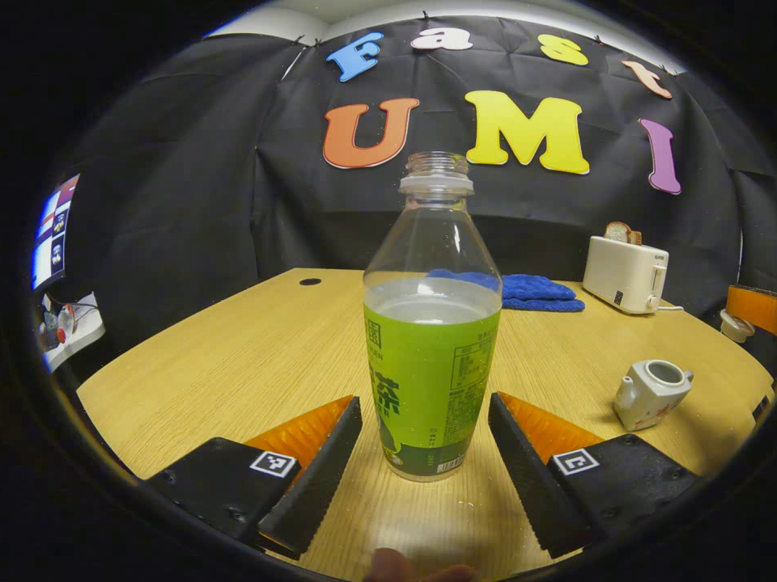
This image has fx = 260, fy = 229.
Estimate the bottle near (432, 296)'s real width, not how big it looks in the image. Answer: Around 5.5 cm across.
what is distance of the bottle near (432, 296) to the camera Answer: Around 9.5 cm.
